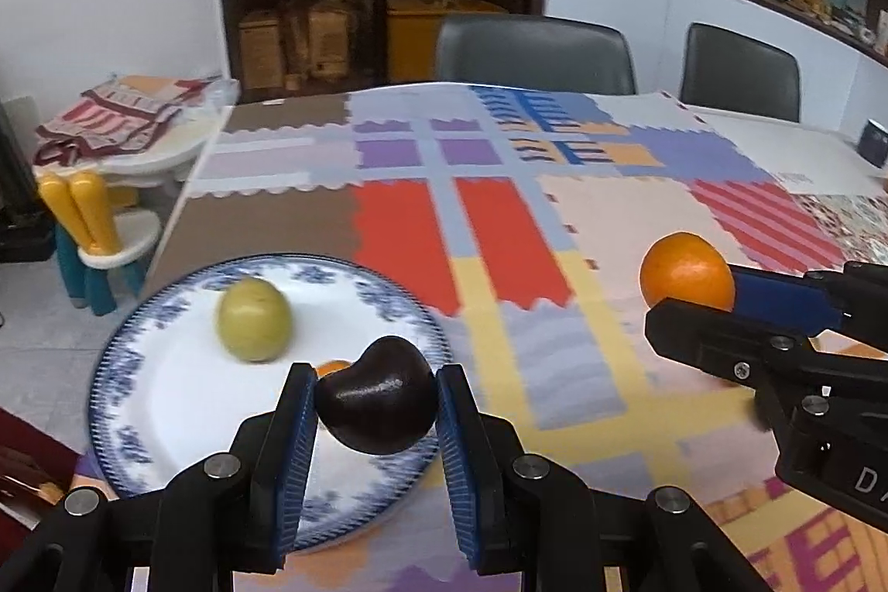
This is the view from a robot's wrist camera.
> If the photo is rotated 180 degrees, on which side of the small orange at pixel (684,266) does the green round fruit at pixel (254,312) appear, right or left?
right
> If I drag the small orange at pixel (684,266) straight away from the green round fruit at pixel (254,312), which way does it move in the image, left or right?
right
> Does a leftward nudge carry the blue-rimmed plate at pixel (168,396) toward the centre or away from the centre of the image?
away from the centre
